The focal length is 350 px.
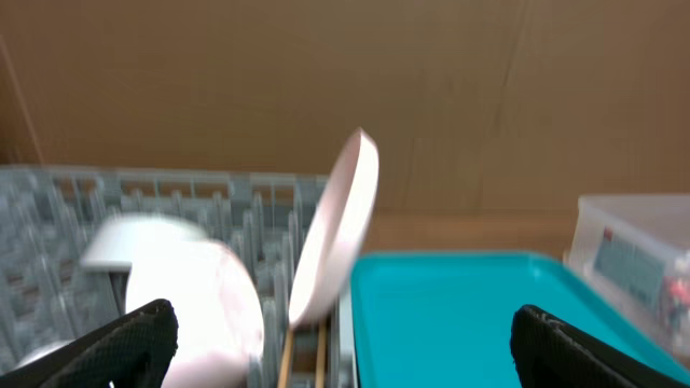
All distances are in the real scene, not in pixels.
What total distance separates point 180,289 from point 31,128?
0.539 metres

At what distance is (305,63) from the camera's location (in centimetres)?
53.6

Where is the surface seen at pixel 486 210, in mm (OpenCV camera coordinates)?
(269, 30, 669)

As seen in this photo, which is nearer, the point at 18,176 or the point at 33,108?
the point at 18,176

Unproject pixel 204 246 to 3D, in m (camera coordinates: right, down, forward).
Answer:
(-0.103, 0.037, 0.255)

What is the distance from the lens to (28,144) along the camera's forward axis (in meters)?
0.555

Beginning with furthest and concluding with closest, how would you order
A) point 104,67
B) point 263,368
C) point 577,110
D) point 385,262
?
point 577,110 → point 104,67 → point 385,262 → point 263,368

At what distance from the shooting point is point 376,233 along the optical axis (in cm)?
57.8

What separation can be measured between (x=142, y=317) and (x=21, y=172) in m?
0.574

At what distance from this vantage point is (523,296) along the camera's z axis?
1.418ft

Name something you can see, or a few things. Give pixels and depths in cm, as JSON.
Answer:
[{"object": "plate", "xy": [340, 231], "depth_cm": 23.6}]

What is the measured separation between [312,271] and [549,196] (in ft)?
1.748

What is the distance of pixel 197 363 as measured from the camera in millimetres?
207

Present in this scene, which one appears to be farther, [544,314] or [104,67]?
[104,67]

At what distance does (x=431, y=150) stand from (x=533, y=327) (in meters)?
0.545

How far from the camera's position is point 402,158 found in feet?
2.005

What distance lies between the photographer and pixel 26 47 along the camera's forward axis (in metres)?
0.505

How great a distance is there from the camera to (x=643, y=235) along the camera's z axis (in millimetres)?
376
